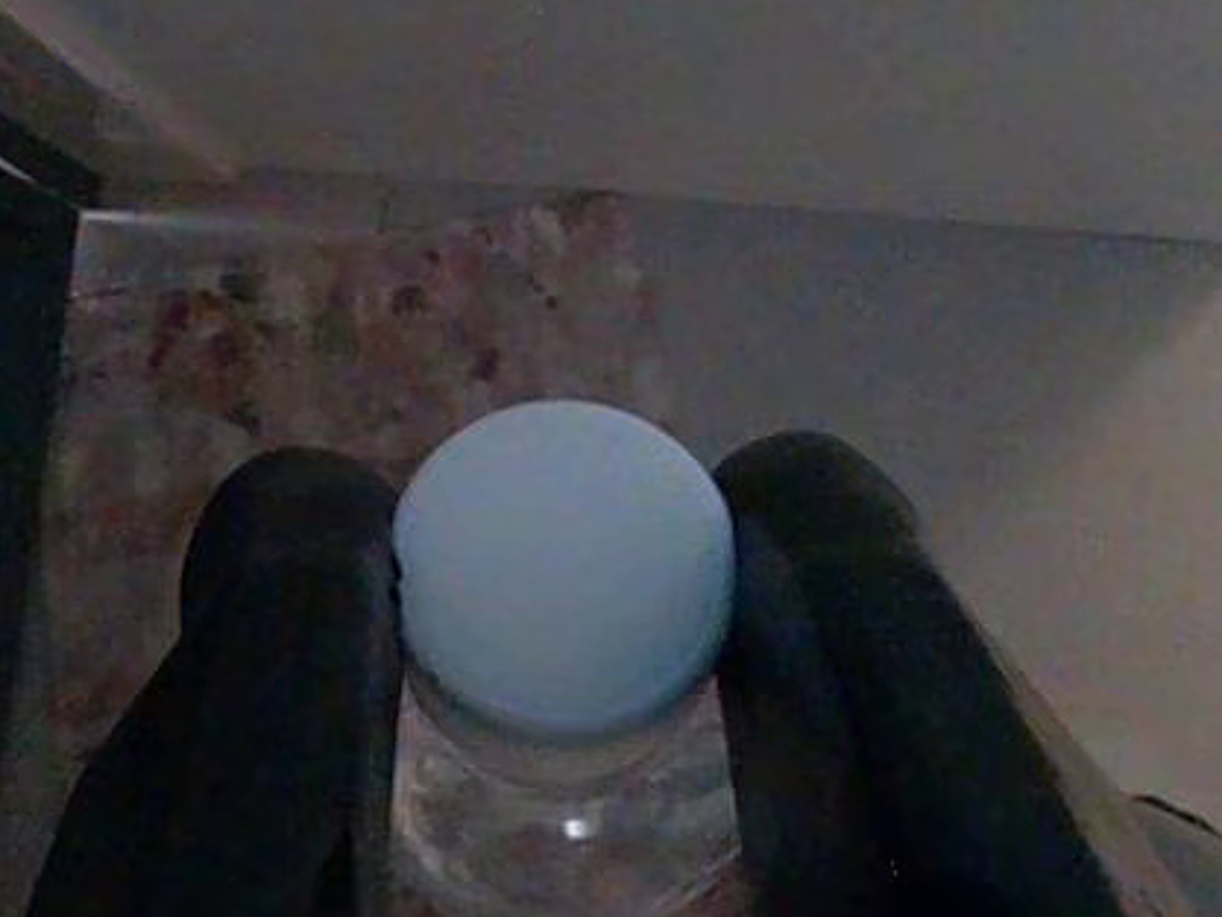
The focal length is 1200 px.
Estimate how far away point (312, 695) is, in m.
0.066
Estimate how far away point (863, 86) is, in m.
0.459
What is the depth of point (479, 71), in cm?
49.7
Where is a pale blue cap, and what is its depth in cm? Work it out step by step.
Pixel: (561, 563)
Edge pixels: (562, 402), (562, 733)
Apparent span = 733 - 402 = 331 px
True span ≈ 2.6 cm
Distance from the camera = focal length × true span / apparent span = 1200 × 2.6 / 331 = 9.4 cm
